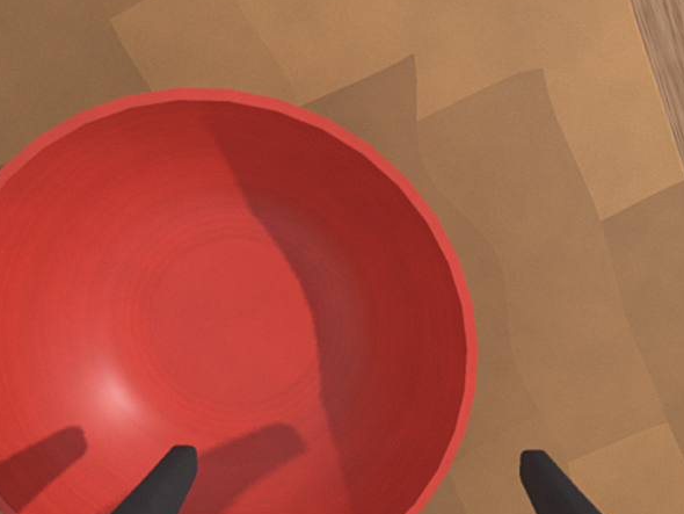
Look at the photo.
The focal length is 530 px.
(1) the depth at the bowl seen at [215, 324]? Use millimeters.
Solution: 193 mm
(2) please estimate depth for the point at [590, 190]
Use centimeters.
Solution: 19.3 cm
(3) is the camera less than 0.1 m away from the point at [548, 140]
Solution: nope
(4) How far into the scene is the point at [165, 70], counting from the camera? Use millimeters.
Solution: 183 mm
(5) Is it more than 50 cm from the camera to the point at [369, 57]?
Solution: nope
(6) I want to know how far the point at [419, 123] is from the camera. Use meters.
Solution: 0.188 m
